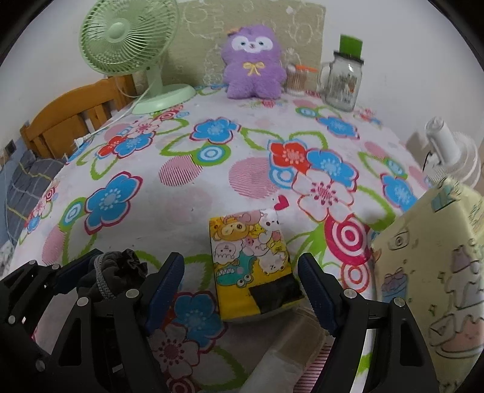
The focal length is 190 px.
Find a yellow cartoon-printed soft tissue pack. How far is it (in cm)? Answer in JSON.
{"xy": [256, 283], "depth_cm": 10.7}
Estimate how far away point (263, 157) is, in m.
0.221
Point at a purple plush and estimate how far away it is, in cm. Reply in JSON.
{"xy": [251, 52], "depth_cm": 29.8}
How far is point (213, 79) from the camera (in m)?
0.446
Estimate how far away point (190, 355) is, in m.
0.095
